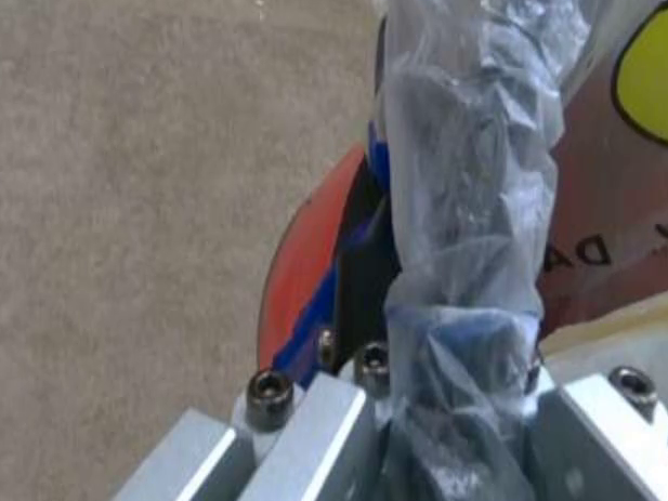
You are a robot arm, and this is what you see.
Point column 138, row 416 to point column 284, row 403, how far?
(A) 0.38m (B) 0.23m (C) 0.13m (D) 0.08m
(A) 0.38m
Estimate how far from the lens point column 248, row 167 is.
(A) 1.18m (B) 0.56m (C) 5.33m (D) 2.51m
(B) 0.56m
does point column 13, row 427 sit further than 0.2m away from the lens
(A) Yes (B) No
(A) Yes
